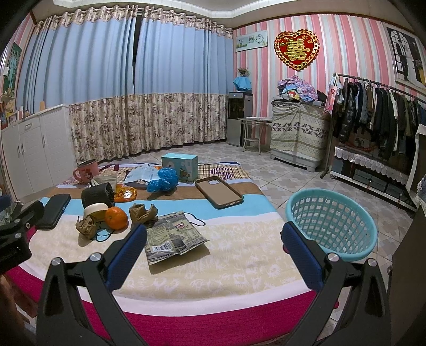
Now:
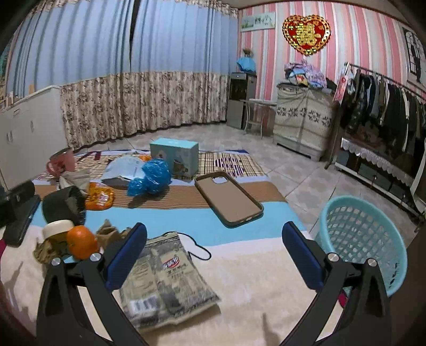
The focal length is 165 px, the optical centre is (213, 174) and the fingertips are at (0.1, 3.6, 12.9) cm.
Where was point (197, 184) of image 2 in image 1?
[197, 184]
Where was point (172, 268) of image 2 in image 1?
[179, 228]
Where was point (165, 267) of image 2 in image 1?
[175, 228]
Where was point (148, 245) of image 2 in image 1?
[164, 218]
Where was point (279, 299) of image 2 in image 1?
[251, 249]
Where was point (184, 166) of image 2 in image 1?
[187, 173]
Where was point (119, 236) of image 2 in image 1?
[145, 211]
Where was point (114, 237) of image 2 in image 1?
[142, 210]
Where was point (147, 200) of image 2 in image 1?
[161, 195]
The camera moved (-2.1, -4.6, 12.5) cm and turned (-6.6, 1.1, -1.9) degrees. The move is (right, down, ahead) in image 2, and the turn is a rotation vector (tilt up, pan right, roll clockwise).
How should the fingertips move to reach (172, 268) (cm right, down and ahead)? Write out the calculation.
Match in image 1: (179, 228)
Lens distortion: too large to triangulate
Depth ≈ 16.0 cm
Right of the camera ≈ -4.7 cm
Down from the camera ≈ 10.6 cm
From the fingertips = (right, down, depth) − fingertips = (-4.7, 10.6, 16.0) − (0.1, 3.6, 12.9) = (-4.8, 7.0, 3.1) cm
Between the fingers? no
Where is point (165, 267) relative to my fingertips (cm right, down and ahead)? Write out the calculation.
Match in image 1: (175, 228)
Lens distortion: too large to triangulate
Depth ≈ 16.0 cm
Right of the camera ≈ -5.5 cm
Down from the camera ≈ 10.6 cm
From the fingertips = (right, down, depth) − fingertips = (-5.5, 10.6, 16.0) − (0.1, 3.6, 12.9) = (-5.6, 7.0, 3.1) cm
Between the fingers? no
